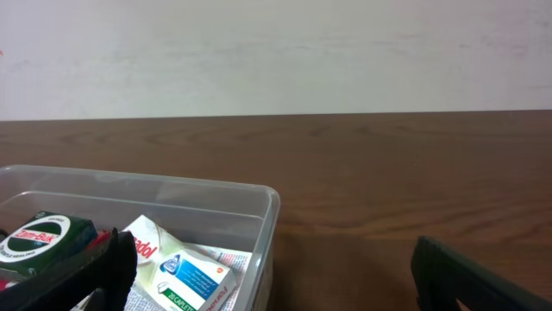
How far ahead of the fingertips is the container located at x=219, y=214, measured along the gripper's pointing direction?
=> 145 millimetres
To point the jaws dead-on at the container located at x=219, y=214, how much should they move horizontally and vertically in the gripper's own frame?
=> left 52 millimetres and down 90 millimetres
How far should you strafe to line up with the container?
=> left 52 millimetres
